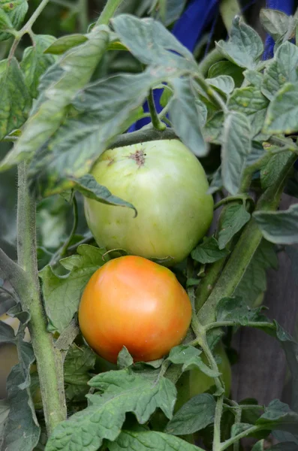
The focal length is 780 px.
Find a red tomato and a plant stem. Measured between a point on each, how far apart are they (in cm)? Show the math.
Red tomato: at (134, 310), depth ≈ 45.9 cm
Plant stem: at (37, 313), depth ≈ 46.5 cm
Offset across the image ≈ 5.8 cm
Depth offset = 46.5 - 45.9 = 0.6 cm
Distance = √(offset across the image² + depth offset²) = √(5.8² + 0.6²) = 5.8 cm
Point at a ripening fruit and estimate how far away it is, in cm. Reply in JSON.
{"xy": [152, 199], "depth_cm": 48.0}
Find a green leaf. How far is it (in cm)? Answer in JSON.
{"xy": [69, 284], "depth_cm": 49.8}
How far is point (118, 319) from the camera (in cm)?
45.9
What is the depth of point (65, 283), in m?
0.497
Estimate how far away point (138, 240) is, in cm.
48.9
